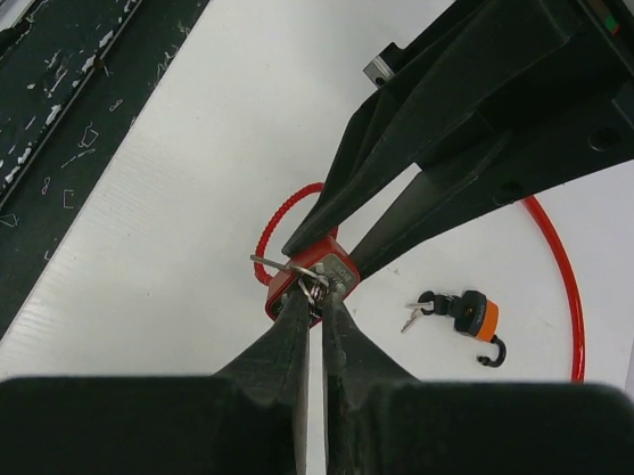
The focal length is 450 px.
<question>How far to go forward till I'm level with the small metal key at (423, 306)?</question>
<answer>Roughly 16 centimeters.</answer>
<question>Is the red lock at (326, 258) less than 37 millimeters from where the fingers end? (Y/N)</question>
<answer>Y.</answer>
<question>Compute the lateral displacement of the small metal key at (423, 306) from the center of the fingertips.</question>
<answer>10 centimeters right.</answer>
